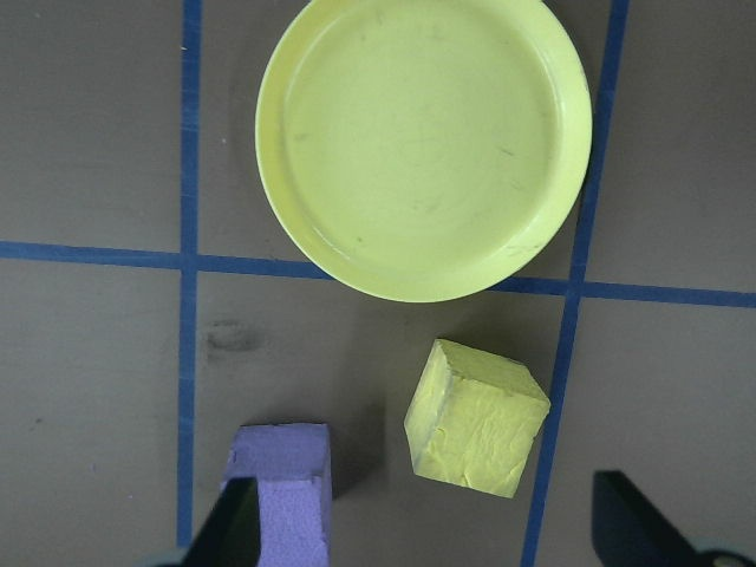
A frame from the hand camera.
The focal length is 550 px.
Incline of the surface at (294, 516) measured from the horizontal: 3 deg
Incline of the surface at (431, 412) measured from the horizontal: 87 deg
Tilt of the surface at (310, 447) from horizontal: 89 deg
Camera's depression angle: 77 deg
